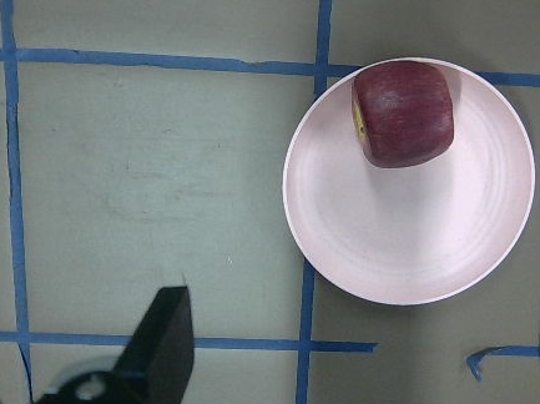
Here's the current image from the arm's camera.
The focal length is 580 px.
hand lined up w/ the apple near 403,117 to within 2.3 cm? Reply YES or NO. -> NO
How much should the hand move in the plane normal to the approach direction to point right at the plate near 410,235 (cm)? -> 5.4 cm right, then 9.1 cm down
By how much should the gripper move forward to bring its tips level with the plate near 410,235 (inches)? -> 12.5 in
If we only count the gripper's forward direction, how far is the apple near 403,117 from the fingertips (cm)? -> 23.9 cm
